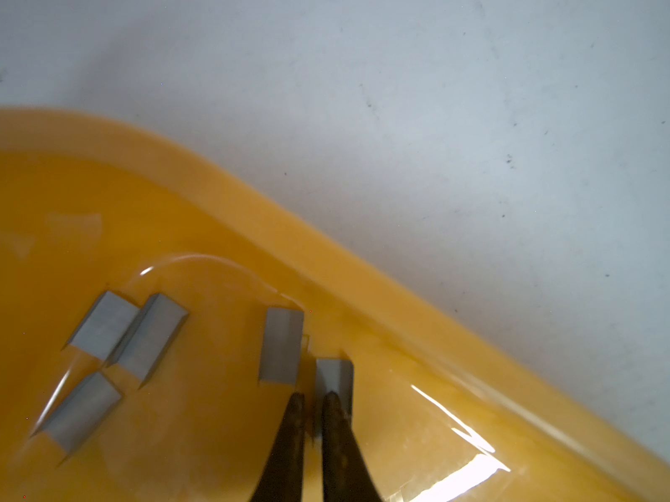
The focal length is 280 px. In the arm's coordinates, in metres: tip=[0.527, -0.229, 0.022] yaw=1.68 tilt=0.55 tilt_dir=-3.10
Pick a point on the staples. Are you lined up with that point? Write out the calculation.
Staples: pixel (281, 345)
Where the gripper would land: (310, 402)
Error right in the picture ≈ -0.010 m
Error up in the picture ≈ 0.019 m
Picture right, in the arm's axes = (cos(yaw), sin(yaw)) = (cos(1.68), sin(1.68)) = (-0.109, 0.994)
Picture up, in the arm's axes = (-sin(yaw), cos(yaw)) = (-0.994, -0.109)
Move = error right · picture right + error up · picture up = -0.010 · (-0.109, 0.994) + 0.019 · (-0.994, -0.109) = (-0.018, -0.012) m
Goal = tip + move = (0.527, -0.229) + (-0.018, -0.012) = (0.509, -0.241) m
Length of the move = √((-0.018)² + (-0.012)²) = 0.022 m
Lined up (within 0.02 m)? 0.022 ≥ 0.02, so no
